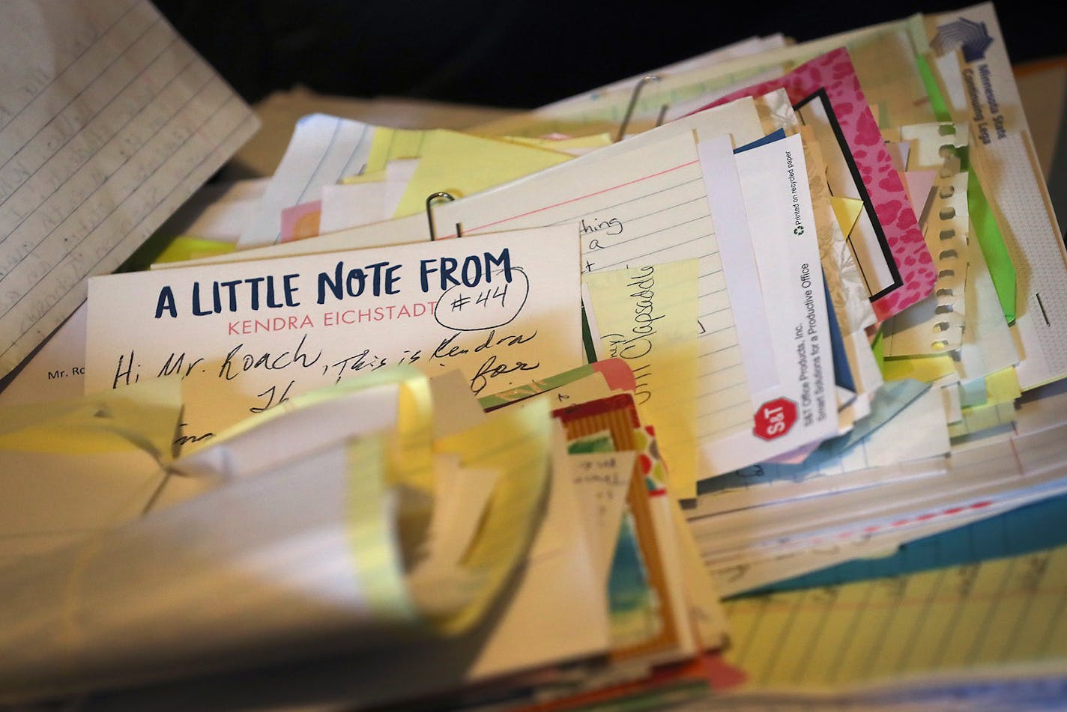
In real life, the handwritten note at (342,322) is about 15 cm long.
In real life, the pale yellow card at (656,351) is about 7 cm long.
